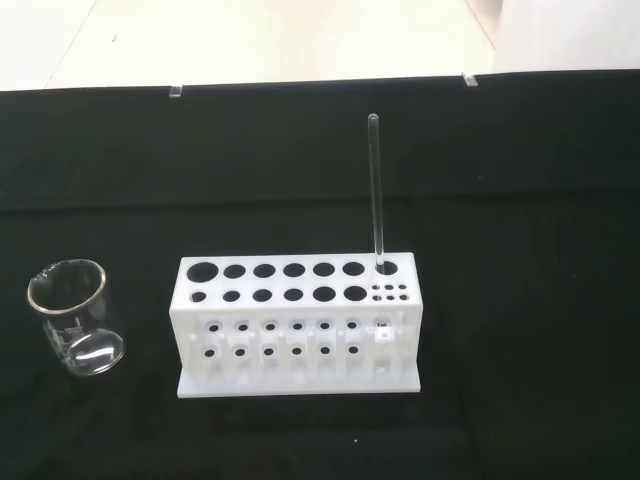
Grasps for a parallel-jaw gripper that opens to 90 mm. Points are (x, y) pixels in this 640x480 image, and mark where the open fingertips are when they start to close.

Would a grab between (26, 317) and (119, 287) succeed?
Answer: Yes

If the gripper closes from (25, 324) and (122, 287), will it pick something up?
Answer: Yes

